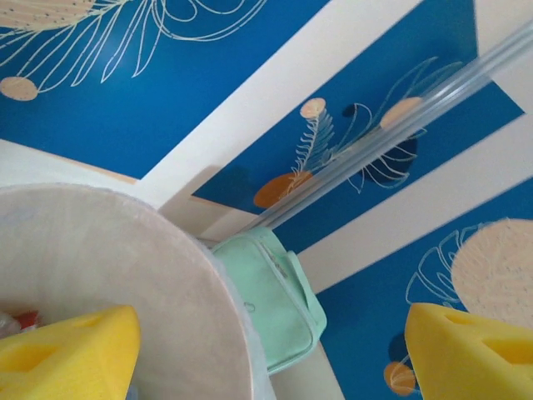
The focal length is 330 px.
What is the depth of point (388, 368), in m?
0.680
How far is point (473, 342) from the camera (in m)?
0.067
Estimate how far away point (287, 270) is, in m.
0.607
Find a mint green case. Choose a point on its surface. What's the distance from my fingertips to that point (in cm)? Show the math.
Where the fingertips would meet: pixel (272, 321), depth ~ 9.4 cm
Mint green case: pixel (279, 308), depth ~ 59.3 cm
Forward = object depth - fingertip depth = 59.3 - 9.4 = 49.9 cm
Right of the fingertips ~ 2.1 cm
Down from the fingertips ~ 16.3 cm
Straight-line distance = sqrt(forward**2 + right**2 + down**2) = sqrt(49.9**2 + 2.1**2 + 16.3**2) = 52.5 cm
